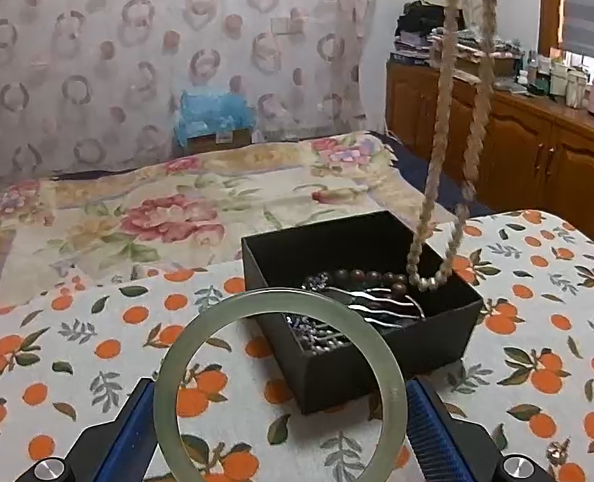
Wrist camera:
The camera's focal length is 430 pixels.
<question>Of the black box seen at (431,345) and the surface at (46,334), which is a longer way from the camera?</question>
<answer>surface at (46,334)</answer>
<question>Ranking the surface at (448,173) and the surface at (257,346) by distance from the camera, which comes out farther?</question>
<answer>surface at (448,173)</answer>
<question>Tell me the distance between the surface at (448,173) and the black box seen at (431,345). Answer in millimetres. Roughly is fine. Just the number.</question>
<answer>1848</answer>
